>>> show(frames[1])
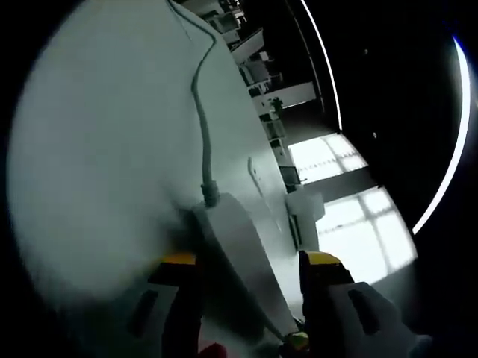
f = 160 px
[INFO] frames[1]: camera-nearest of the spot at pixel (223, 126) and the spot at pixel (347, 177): the spot at pixel (223, 126)
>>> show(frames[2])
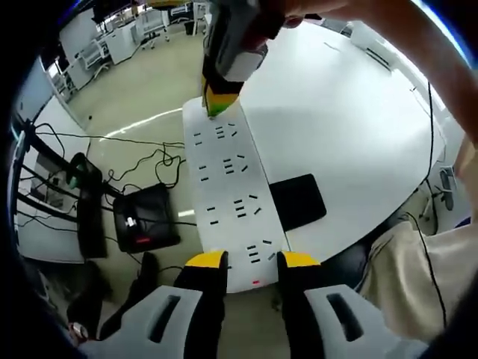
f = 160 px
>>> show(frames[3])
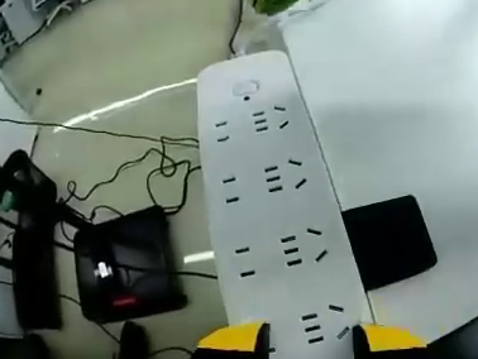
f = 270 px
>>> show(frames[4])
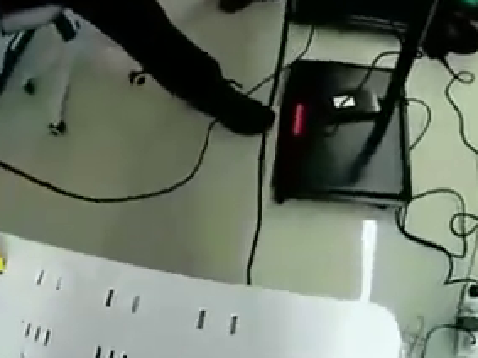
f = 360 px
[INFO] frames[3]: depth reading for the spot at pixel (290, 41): 0.7 feet
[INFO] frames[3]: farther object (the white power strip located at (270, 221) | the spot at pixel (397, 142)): the spot at pixel (397, 142)
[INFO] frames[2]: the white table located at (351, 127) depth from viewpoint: 0.7 feet
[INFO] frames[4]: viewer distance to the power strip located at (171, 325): 0.4 feet
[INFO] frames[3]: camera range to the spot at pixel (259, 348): 0.3 feet
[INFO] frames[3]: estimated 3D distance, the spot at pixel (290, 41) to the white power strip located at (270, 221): 0.6 feet
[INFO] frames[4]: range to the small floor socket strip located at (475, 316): 2.3 feet
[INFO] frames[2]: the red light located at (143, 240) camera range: 2.3 feet
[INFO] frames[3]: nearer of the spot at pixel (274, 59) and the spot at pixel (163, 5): the spot at pixel (274, 59)
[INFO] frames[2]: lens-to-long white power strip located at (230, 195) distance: 0.5 feet
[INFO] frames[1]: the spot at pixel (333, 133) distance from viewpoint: 13.9 feet
